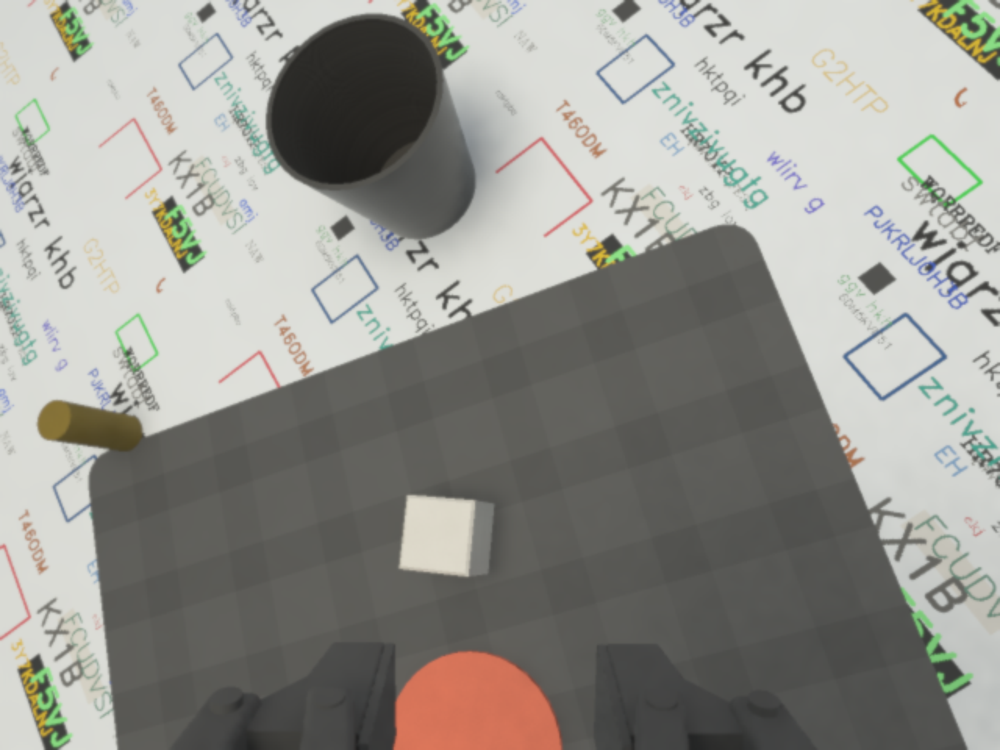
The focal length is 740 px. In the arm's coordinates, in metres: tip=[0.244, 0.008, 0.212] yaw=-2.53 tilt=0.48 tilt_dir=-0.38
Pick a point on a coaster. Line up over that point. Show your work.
Coaster: pixel (475, 707)
Where the gripper would land: (633, 595)
Gap right in the picture ≈ -0.078 m
Gap up in the picture ≈ -0.053 m
Picture right, in the arm's axes = (cos(yaw), sin(yaw)) = (cos(-2.53), sin(-2.53)) = (-0.819, -0.574)
Picture up, in the arm's axes = (-sin(yaw), cos(yaw)) = (0.574, -0.819)
Move = gap right * picture right + gap up * picture up = -0.078 * (-0.819, -0.574) + (-0.053) * (0.574, -0.819) = (0.033, 0.088) m
New position = tip + move = (0.244, 0.008) + (0.033, 0.088) = (0.277, 0.096) m
Distance to move = sqrt(0.033^2 + 0.088^2) = 0.094 m
Lined up already (within 0.02 m)? 0.094 >= 0.02, so no
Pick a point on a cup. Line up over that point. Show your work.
Cup: pixel (369, 122)
Where the gripper would land: (633, 595)
Gap right in the picture ≈ -0.134 m
Gap up in the picture ≈ 0.254 m
Picture right, in the arm's axes = (cos(yaw), sin(yaw)) = (cos(-2.53), sin(-2.53)) = (-0.819, -0.574)
Picture up, in the arm's axes = (-sin(yaw), cos(yaw)) = (0.574, -0.819)
Move = gap right * picture right + gap up * picture up = -0.134 * (-0.819, -0.574) + 0.254 * (0.574, -0.819) = (0.256, -0.131) m
New position = tip + move = (0.244, 0.008) + (0.256, -0.131) = (0.500, -0.123) m
Distance to move = sqrt(0.256^2 + (-0.131)^2) = 0.288 m
Lined up already (within 0.02 m)? 0.288 >= 0.02, so no
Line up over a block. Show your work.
Block: pixel (447, 536)
Where the gripper would land: (633, 595)
Gap right in the picture ≈ -0.082 m
Gap up in the picture ≈ 0.027 m
Picture right, in the arm's axes = (cos(yaw), sin(yaw)) = (cos(-2.53), sin(-2.53)) = (-0.819, -0.574)
Picture up, in the arm's axes = (-sin(yaw), cos(yaw)) = (0.574, -0.819)
Move = gap right * picture right + gap up * picture up = -0.082 * (-0.819, -0.574) + 0.027 * (0.574, -0.819) = (0.083, 0.025) m
New position = tip + move = (0.244, 0.008) + (0.083, 0.025) = (0.327, 0.033) m
Distance to move = sqrt(0.083^2 + 0.025^2) = 0.087 m
Lined up already (within 0.02 m)? 0.087 >= 0.02, so no
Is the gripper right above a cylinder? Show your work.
Cylinder: pixel (88, 425)
Where the gripper would land: (633, 595)
Gap right in the picture ≈ -0.293 m
Gap up in the picture ≈ 0.087 m
Picture right, in the arm's axes = (cos(yaw), sin(yaw)) = (cos(-2.53), sin(-2.53)) = (-0.819, -0.574)
Picture up, in the arm's axes = (-sin(yaw), cos(yaw)) = (0.574, -0.819)
Move = gap right * picture right + gap up * picture up = -0.293 * (-0.819, -0.574) + 0.087 * (0.574, -0.819) = (0.290, 0.097) m
New position = tip + move = (0.244, 0.008) + (0.290, 0.097) = (0.534, 0.105) m
Distance to move = sqrt(0.290^2 + 0.097^2) = 0.306 m
Lined up (within 0.02 m)? 0.306 >= 0.02, so no
